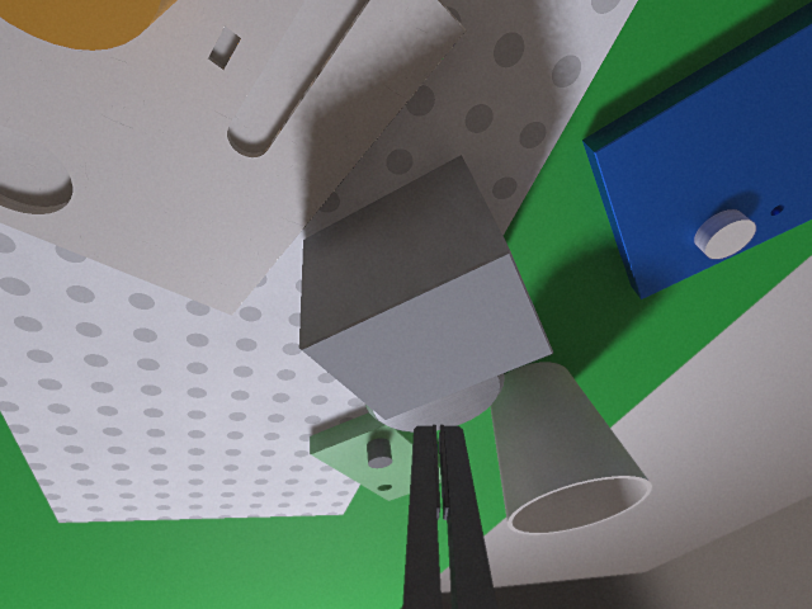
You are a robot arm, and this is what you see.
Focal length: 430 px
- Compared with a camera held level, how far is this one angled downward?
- Around 44°.
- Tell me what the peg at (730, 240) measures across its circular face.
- Around 24 mm.
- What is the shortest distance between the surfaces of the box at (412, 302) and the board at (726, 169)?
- Around 50 mm.
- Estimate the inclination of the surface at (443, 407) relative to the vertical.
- Around 90°.
